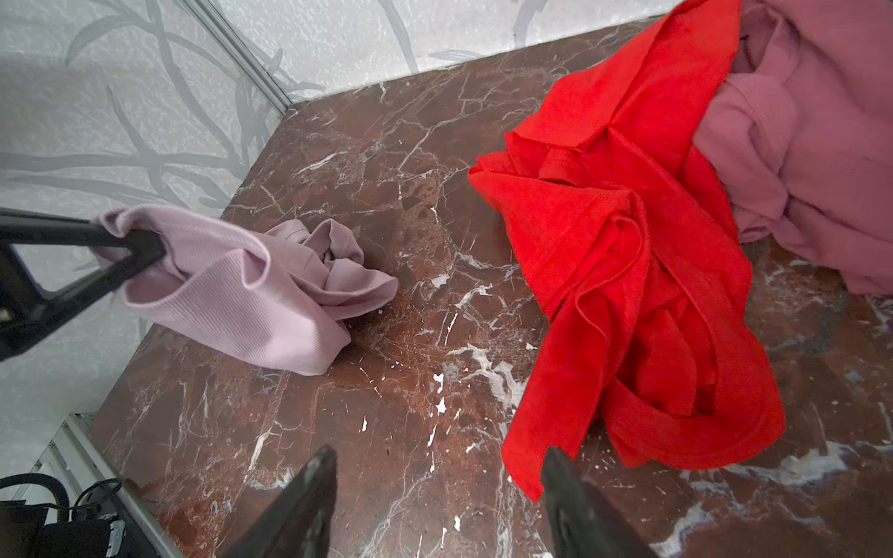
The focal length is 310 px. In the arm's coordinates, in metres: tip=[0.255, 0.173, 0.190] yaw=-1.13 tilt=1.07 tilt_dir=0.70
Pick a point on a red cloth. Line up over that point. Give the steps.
Red cloth: at (674, 287)
Going straight down, the gripper lands at: (529, 473)
Gap right in the picture ≈ 0.116 m
Gap up in the picture ≈ 0.098 m
Picture right, in the arm's axes = (cos(yaw), sin(yaw)) = (cos(-1.13), sin(-1.13)) = (0.427, -0.904)
Picture up, in the arm's axes = (-sin(yaw), cos(yaw)) = (0.904, 0.427)
Move = gap right · picture right + gap up · picture up = 0.116 · (0.427, -0.904) + 0.098 · (0.904, 0.427) = (0.138, -0.063) m
New position = tip + move = (0.255, 0.173) + (0.138, -0.063) = (0.393, 0.110) m
Length of the move = √(0.138² + (-0.063)²) = 0.152 m
Lined up to begin with (within 0.02 m)? 0.152 ≥ 0.02, so no
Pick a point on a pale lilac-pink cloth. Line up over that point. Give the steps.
Pale lilac-pink cloth: at (280, 277)
Going straight down, the gripper lands at: (529, 473)
Gap right in the picture ≈ -0.120 m
Gap up in the picture ≈ 0.103 m
Picture right, in the arm's axes = (cos(yaw), sin(yaw)) = (cos(-1.13), sin(-1.13)) = (0.427, -0.904)
Picture up, in the arm's axes = (-sin(yaw), cos(yaw)) = (0.904, 0.427)
Move = gap right · picture right + gap up · picture up = -0.120 · (0.427, -0.904) + 0.103 · (0.904, 0.427) = (0.042, 0.152) m
New position = tip + move = (0.255, 0.173) + (0.042, 0.152) = (0.297, 0.325) m
Length of the move = √(0.042² + 0.152²) = 0.158 m
Lined up to begin with (within 0.02 m)? 0.158 ≥ 0.02, so no
